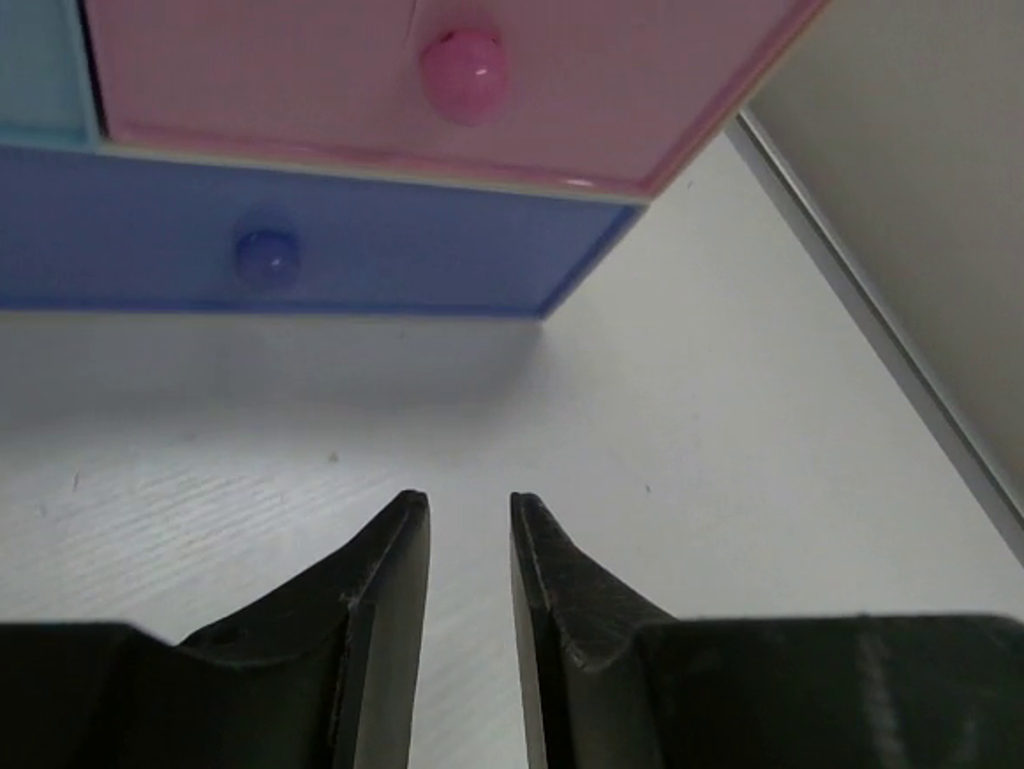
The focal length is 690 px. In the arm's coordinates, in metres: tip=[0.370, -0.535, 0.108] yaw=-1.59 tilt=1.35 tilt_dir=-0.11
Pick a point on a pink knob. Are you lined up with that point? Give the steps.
Pink knob: at (464, 71)
Where the gripper would land if lowered vertically: (383, 579)
Error right in the image ≈ -0.017 m (as if seen from straight overhead; perspective puts the point's pixel right of the landing spot)
Error up in the image ≈ 0.084 m
Image right, in the arm's axes = (cos(yaw), sin(yaw)) = (cos(-1.59), sin(-1.59)) = (-0.019, -1.000)
Image up, in the arm's axes = (-sin(yaw), cos(yaw)) = (1.000, -0.019)
Move = error right × image right + error up × image up = -0.017 × (-0.019, -1.000) + 0.084 × (1.000, -0.019) = (0.084, 0.015) m
Goal = tip + move = (0.370, -0.535) + (0.084, 0.015) = (0.454, -0.520) m
Distance to move = √(0.084² + 0.015²) = 0.085 m
Lined up (within 0.02 m)? 0.085 ≥ 0.02, so no
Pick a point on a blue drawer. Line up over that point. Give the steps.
Blue drawer: at (34, 230)
Where the gripper would land if lowered vertically: (383, 579)
Error right in the image ≈ -0.107 m
Error up in the image ≈ 0.074 m
Image right, in the arm's axes = (cos(yaw), sin(yaw)) = (cos(-1.59), sin(-1.59)) = (-0.019, -1.000)
Image up, in the arm's axes = (-sin(yaw), cos(yaw)) = (1.000, -0.019)
Move = error right × image right + error up × image up = -0.107 × (-0.019, -1.000) + 0.074 × (1.000, -0.019) = (0.076, 0.106) m
Goal = tip + move = (0.370, -0.535) + (0.076, 0.106) = (0.446, -0.429) m
Distance to move = √(0.076² + 0.106²) = 0.130 m
Lined up before moving (within 0.02 m)? 0.130 ≥ 0.02, so no
